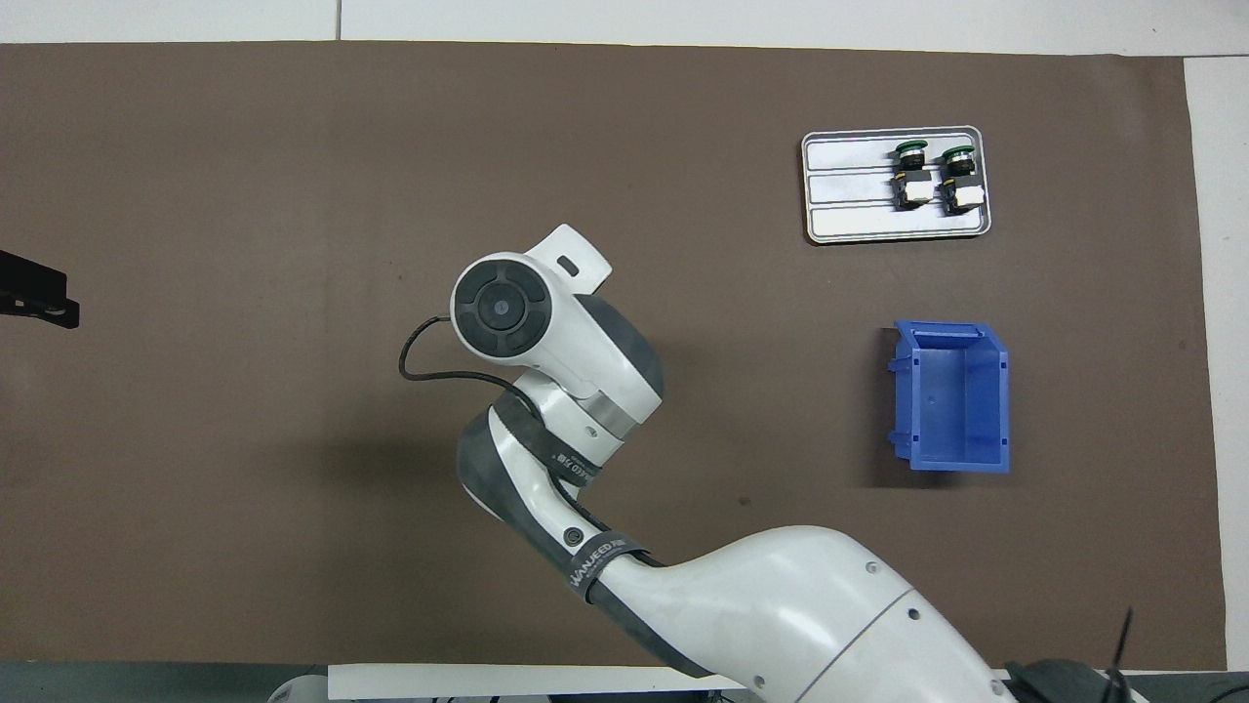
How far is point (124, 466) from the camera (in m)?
0.840
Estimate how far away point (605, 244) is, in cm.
86.7
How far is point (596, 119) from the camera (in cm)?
88.0
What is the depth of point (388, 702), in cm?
81.0
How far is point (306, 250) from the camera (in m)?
0.852
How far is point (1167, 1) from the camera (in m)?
0.896
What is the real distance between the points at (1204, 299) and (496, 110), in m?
0.949
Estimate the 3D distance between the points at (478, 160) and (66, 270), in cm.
54.2
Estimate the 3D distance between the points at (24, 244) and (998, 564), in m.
1.306
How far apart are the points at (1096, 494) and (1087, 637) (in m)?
0.173
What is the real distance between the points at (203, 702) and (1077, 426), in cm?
186.9
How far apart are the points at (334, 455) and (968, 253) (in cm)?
85.2
